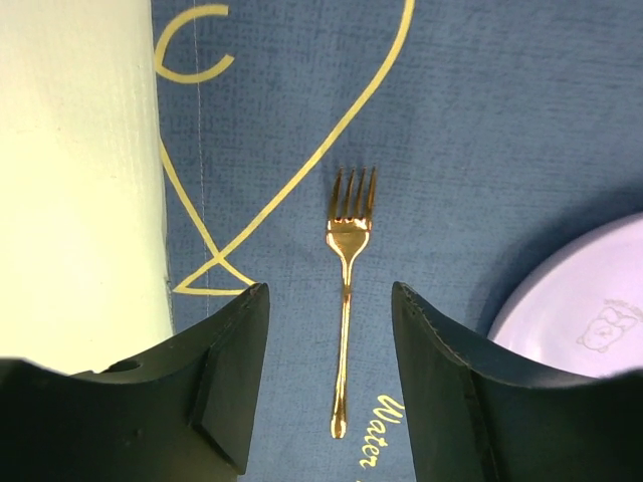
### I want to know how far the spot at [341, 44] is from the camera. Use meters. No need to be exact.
I'd say 0.17 m.

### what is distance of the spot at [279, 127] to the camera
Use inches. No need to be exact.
Its depth is about 7 in.

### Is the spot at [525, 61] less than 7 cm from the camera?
no

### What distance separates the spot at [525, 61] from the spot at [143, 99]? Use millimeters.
Best guess: 174 mm.

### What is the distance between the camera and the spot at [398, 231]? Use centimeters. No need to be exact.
21 cm.

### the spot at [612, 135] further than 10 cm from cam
yes

